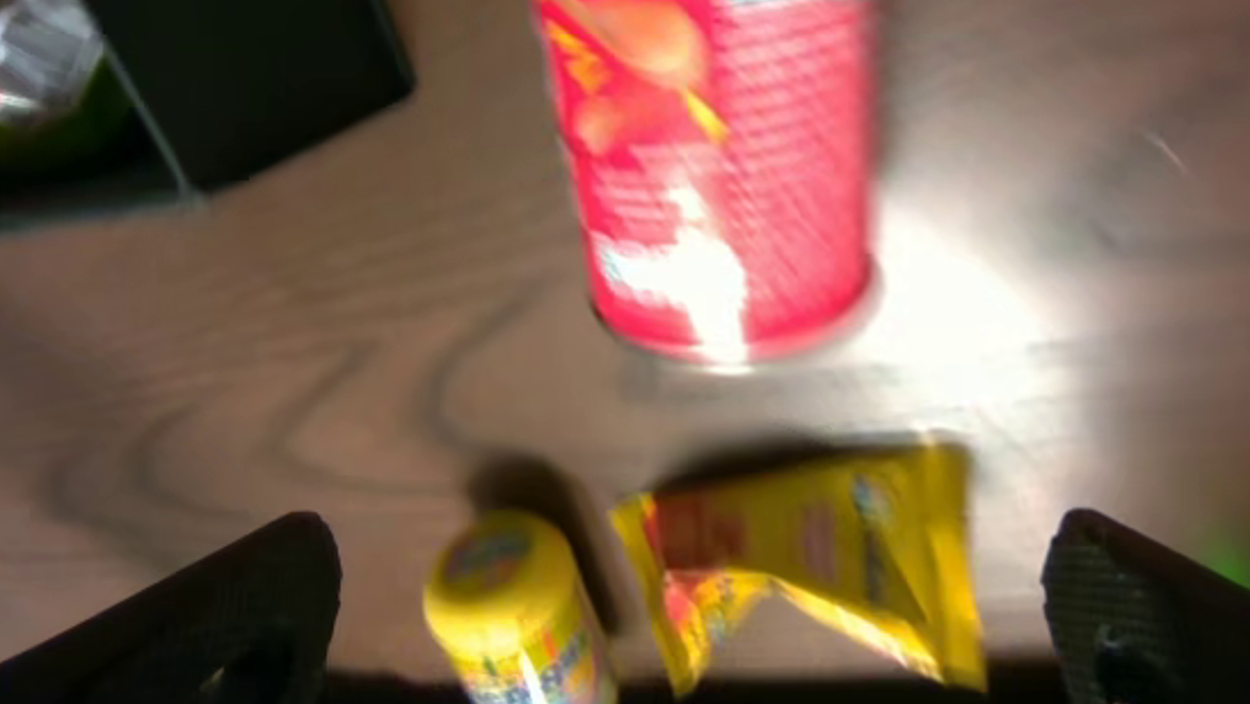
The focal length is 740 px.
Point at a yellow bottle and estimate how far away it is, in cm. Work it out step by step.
Location: (517, 620)
Edges: (444, 650), (587, 596)
Span in pixels = √((587 − 444)² + (650 − 596)²) = 153 px
Actual span ≈ 5.4 cm
Depth = focal length × actual span ÷ span in pixels = 740 × 5.4 ÷ 153 = 26.1 cm
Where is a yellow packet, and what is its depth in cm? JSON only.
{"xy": [814, 561], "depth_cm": 22.1}
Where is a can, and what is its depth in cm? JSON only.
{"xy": [711, 117], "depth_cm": 12.4}
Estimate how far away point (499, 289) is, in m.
0.24
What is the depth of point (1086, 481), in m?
0.22
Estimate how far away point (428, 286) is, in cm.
25.3
